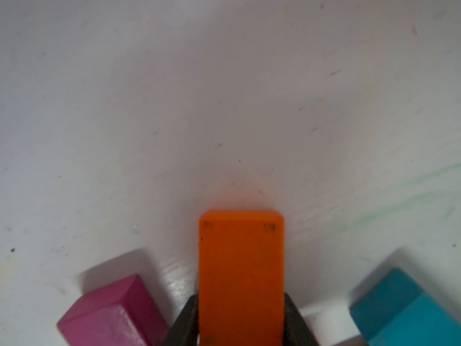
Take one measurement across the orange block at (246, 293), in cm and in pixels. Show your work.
Physical span ≈ 2.9 cm
Edges: (199, 293), (283, 294)
Apparent span = √((283 − 199)² + (294 − 293)²) = 84 px
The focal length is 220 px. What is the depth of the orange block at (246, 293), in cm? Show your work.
Distance = focal length × physical span / apparent span = 220 × 2.9 / 84 = 7.6 cm
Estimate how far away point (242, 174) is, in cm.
8.3
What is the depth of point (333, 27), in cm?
7.2
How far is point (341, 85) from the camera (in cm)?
7.6
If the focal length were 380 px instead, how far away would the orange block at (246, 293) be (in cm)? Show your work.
Distance = focal length × physical span / apparent span = 380 × 2.9 / 84 = 13.1 cm
